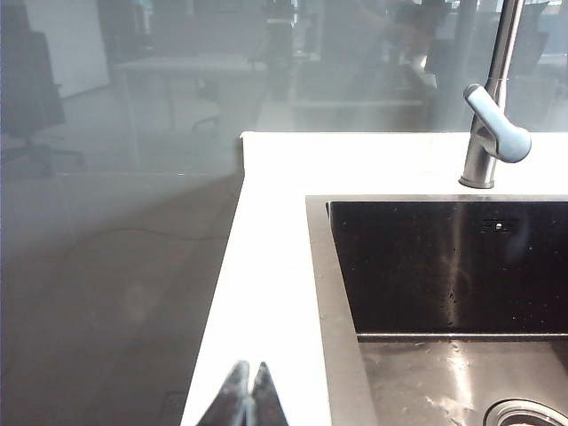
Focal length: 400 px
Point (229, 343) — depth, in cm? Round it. Approx. 27 cm.
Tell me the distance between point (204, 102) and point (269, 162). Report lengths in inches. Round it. Approx. 5 in.
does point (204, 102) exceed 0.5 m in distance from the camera Yes.
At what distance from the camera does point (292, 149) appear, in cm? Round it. Approx. 60 cm.
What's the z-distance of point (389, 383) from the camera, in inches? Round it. Approx. 20 in.
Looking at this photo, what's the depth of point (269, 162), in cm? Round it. Approx. 61 cm.
